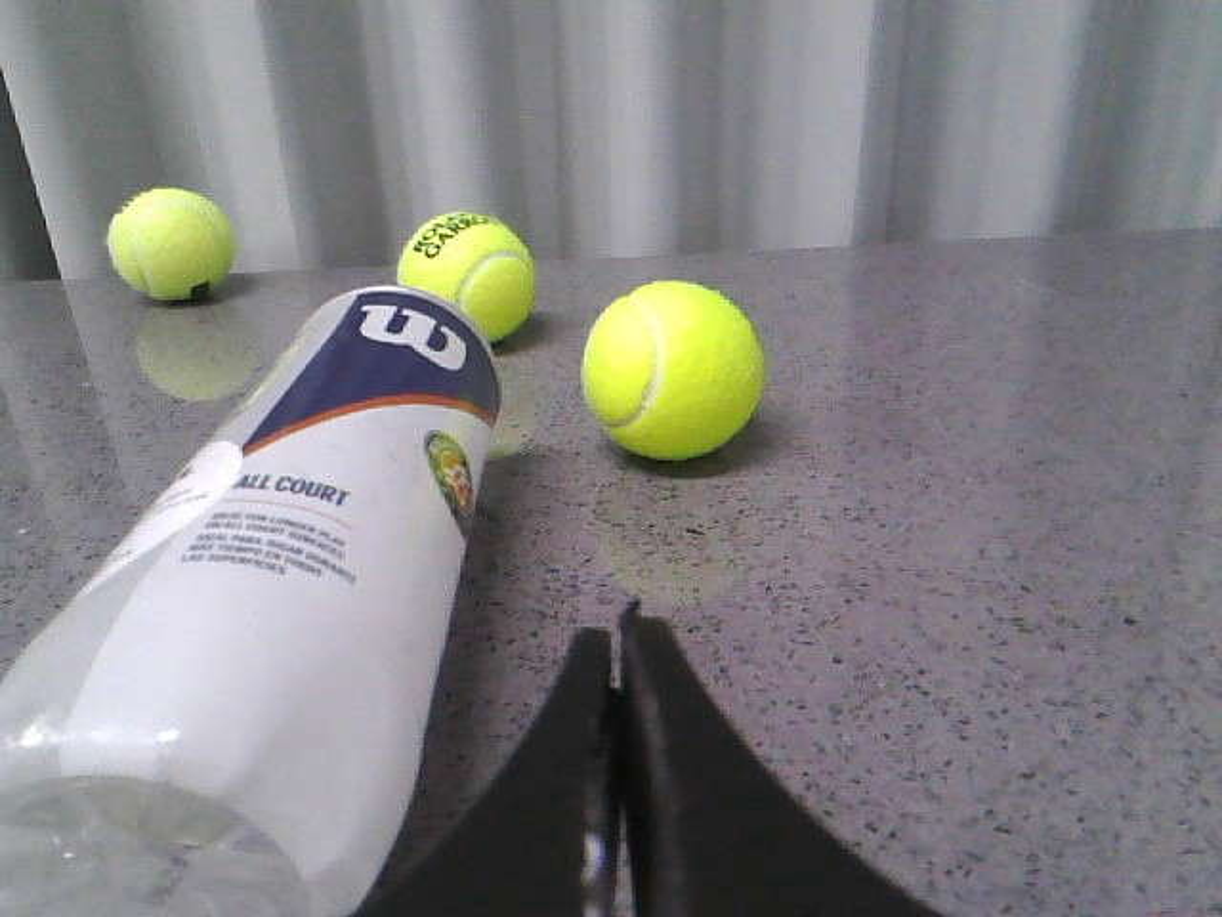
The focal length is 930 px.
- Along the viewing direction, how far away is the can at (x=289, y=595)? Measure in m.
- about 0.168 meters
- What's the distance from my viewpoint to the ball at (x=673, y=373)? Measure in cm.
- about 31.4 centimeters
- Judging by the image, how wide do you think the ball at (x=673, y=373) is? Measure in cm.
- about 6.4 centimeters
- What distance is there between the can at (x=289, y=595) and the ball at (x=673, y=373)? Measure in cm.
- about 17.2 centimeters
